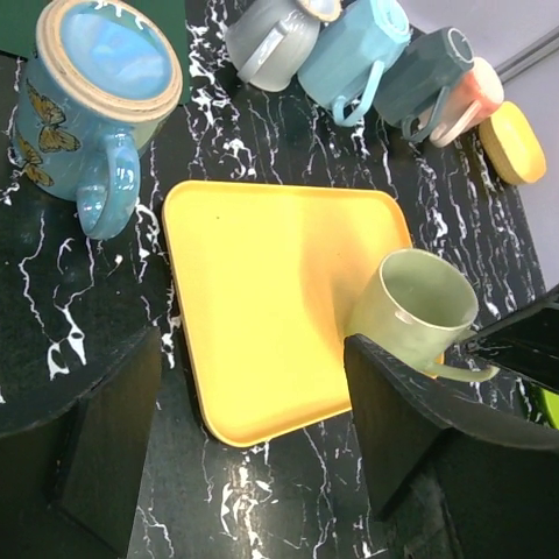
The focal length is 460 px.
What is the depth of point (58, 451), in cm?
7.1
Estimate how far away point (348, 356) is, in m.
0.148
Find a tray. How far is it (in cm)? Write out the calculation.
Location: (274, 262)
Endpoints: (277, 185), (323, 418)
Size in the image = sqrt((323 - 277)^2 + (418 - 185)^2) = 237 px
Real size: about 22.3 cm
Depth = focal length * real size / size in the image = 460 * 22.3 / 237 = 43.3 cm
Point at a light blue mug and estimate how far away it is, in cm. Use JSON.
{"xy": [359, 46], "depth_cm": 46.4}
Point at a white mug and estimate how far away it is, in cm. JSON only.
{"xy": [271, 40], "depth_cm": 42.3}
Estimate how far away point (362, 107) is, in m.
0.491
